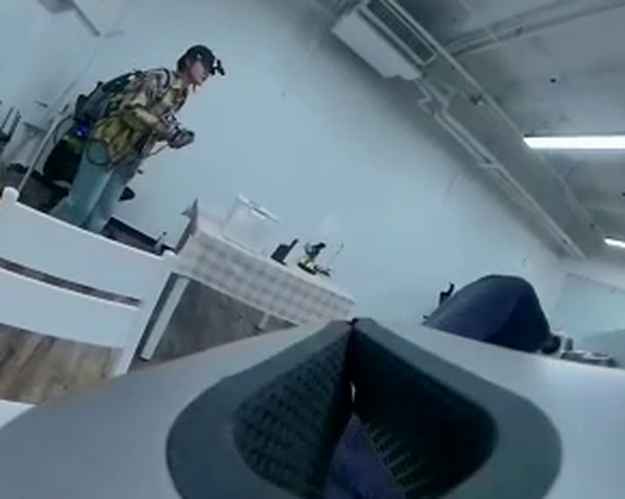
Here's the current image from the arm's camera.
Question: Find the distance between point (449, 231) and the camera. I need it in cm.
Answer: 408.0 cm

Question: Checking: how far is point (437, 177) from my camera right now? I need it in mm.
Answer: 3821 mm

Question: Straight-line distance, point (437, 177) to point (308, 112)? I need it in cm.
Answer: 186.3 cm

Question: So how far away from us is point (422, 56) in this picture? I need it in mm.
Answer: 2550 mm

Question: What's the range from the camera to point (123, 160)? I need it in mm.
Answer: 1597 mm

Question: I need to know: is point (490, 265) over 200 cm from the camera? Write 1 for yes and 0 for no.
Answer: 1

